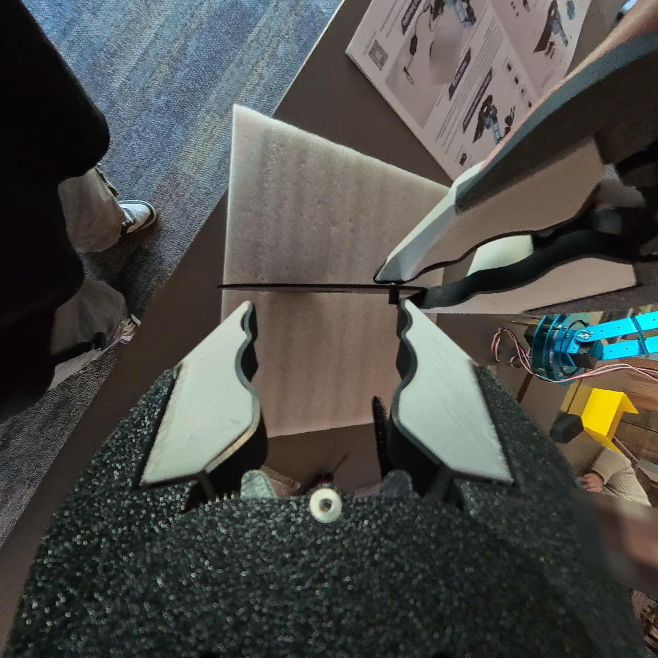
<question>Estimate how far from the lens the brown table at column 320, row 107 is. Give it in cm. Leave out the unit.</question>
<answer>27.5</answer>
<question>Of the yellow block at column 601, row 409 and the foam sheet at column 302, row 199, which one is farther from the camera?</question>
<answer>yellow block</answer>
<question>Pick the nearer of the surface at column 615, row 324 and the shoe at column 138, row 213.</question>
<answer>surface at column 615, row 324</answer>
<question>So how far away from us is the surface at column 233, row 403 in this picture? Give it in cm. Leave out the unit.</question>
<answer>7.7</answer>
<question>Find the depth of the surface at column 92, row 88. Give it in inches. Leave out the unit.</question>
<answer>38.1</answer>
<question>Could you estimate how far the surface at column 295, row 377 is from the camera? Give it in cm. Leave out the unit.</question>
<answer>30.1</answer>
